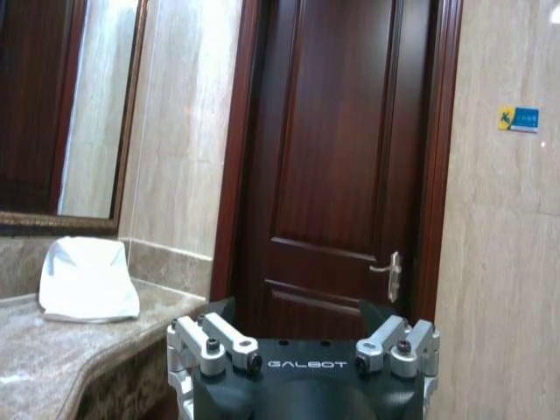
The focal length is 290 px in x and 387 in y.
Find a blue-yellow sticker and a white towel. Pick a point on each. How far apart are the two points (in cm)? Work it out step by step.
Blue-yellow sticker: pixel (514, 118), depth ~ 95.7 cm
White towel: pixel (86, 286), depth ~ 73.8 cm
Difference across the image ~ 133.9 cm
Depth difference = 95.7 - 73.8 = 21.9 cm
Distance = sqrt(difference across the image**2 + depth difference**2) = sqrt(133.9**2 + 21.9**2) = 135.7 cm
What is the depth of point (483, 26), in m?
0.99
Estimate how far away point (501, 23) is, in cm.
98.1
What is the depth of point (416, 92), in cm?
109.1
